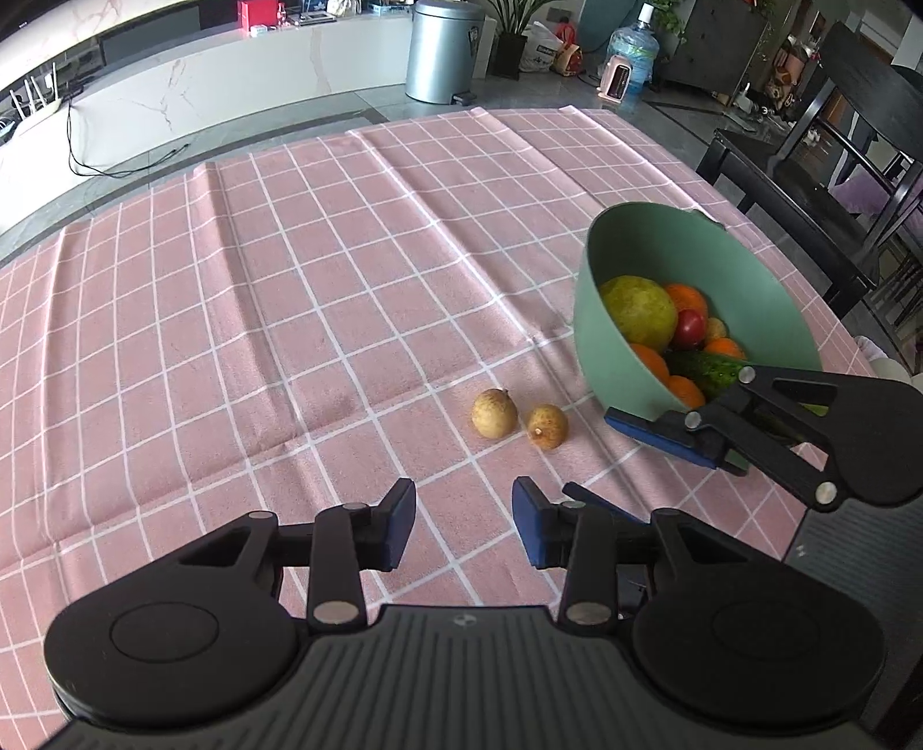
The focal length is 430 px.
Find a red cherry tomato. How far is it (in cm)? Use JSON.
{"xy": [690, 323], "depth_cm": 26.6}
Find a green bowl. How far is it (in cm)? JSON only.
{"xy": [652, 240], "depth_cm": 29.7}
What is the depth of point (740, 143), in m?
0.610
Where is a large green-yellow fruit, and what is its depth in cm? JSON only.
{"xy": [639, 306], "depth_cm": 24.7}
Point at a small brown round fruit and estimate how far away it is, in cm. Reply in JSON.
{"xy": [495, 415], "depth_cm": 23.5}
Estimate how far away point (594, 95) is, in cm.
173.2
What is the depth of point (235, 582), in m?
0.062
